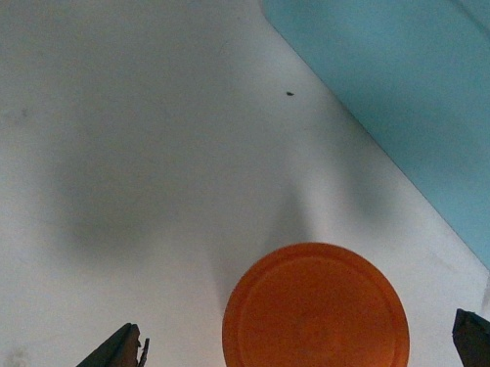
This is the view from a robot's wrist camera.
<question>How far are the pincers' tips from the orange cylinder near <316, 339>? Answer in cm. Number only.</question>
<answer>1.3</answer>
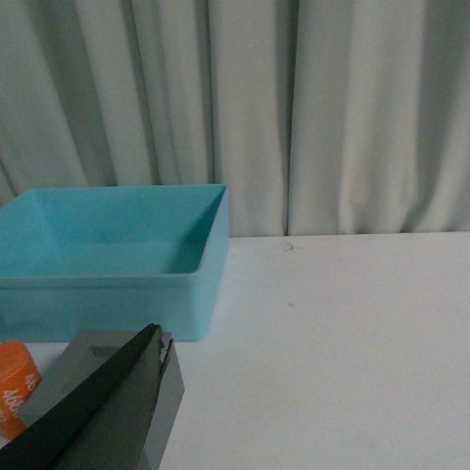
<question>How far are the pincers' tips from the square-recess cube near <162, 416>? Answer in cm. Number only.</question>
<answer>29.5</answer>
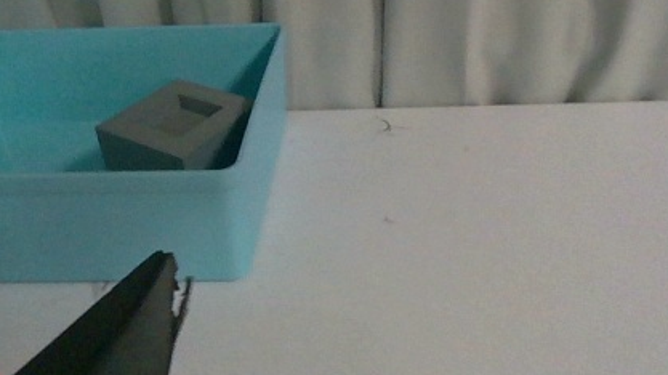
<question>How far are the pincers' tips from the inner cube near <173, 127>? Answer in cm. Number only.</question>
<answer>41.8</answer>
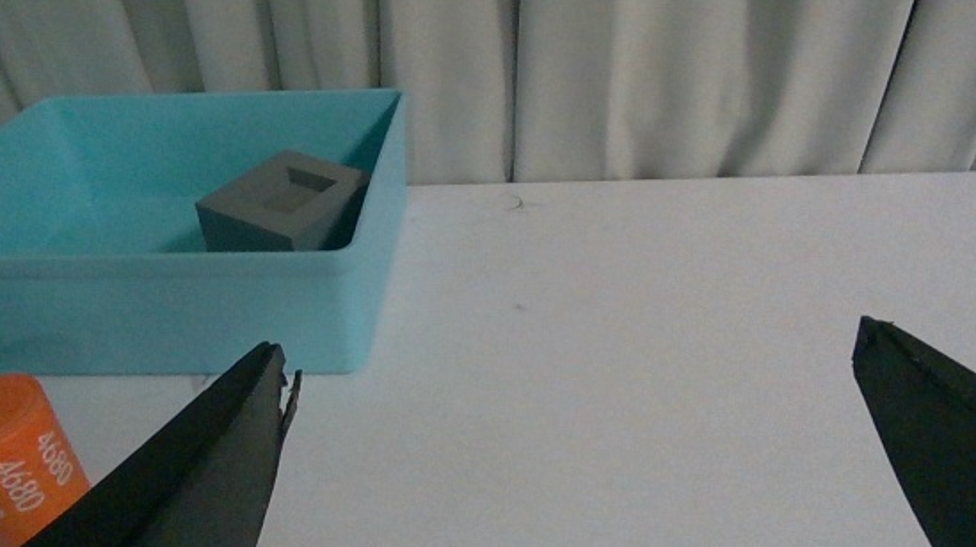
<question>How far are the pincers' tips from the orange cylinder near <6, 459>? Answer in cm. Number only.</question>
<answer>33.1</answer>
